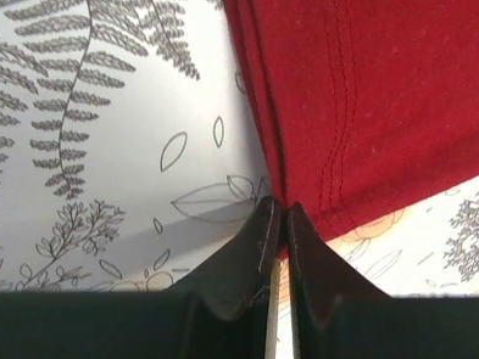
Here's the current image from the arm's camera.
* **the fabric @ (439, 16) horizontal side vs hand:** right
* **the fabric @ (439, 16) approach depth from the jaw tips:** 4.0 cm
